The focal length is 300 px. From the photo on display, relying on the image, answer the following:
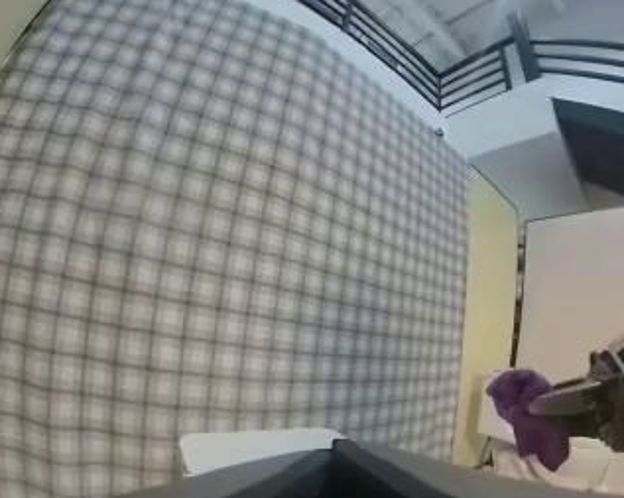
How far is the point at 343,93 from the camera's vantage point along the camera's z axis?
3.544 feet

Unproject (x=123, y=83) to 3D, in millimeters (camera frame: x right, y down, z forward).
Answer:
(-502, -460, 707)

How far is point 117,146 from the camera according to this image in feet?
2.21

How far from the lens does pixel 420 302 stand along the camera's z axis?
3.802ft

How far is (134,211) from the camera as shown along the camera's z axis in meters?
0.67

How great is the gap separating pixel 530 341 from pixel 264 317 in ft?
6.33

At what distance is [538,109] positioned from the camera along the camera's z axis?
2.15 m

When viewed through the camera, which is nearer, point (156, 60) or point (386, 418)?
point (156, 60)

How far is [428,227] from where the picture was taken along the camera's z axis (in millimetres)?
1266

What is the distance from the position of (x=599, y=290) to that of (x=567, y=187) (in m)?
1.43

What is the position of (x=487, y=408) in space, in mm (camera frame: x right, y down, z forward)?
(860, 753, 1178)

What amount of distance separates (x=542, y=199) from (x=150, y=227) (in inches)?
132.40

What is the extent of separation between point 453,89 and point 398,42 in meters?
0.81

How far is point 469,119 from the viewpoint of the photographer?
2754mm

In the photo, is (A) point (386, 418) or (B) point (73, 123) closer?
(B) point (73, 123)

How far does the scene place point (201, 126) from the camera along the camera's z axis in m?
0.79

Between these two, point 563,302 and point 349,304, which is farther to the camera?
point 563,302
